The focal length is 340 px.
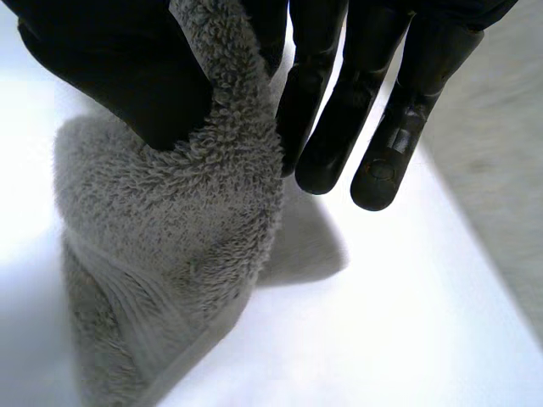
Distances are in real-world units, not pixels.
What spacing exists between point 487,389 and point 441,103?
0.491m

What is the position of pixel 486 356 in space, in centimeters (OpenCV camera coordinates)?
(28.3, 20.2, 42.9)

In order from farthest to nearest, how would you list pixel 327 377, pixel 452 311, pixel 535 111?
pixel 535 111
pixel 452 311
pixel 327 377

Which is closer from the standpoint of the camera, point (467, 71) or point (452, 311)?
point (452, 311)

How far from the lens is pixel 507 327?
51.0cm

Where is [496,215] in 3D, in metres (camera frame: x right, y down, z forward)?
(0.421, 0.028, 0.612)

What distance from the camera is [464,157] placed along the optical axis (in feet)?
2.079

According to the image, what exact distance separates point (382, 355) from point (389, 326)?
0.114 ft

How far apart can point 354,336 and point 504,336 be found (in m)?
0.337

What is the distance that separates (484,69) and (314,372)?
1.981ft

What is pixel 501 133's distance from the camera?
1.925ft

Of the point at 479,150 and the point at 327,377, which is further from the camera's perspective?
the point at 479,150

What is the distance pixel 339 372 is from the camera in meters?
0.275

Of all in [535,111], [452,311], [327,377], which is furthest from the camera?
[535,111]

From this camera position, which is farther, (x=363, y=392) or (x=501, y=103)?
(x=501, y=103)

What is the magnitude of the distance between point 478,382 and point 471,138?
1.393 feet

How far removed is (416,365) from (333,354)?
116 millimetres

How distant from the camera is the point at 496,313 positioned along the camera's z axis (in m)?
0.506

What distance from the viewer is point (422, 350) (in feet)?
1.157

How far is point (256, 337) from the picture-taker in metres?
0.245

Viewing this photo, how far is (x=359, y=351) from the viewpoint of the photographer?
300 mm

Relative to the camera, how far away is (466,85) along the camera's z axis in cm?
61.3

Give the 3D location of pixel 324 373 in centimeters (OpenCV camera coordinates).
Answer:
(4.5, 13.8, 26.5)
